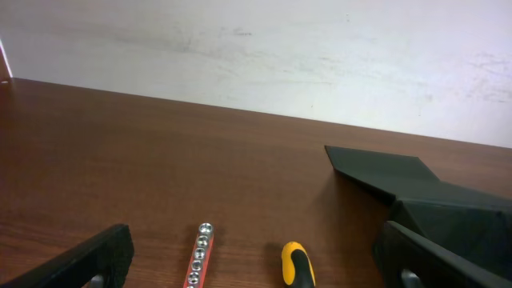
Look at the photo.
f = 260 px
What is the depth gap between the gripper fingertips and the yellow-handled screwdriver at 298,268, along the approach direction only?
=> About 9.6cm.
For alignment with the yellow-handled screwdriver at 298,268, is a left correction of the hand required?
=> No.
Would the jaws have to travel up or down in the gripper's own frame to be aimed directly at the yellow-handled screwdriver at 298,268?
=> Down.
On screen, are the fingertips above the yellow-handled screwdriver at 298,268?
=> Yes.
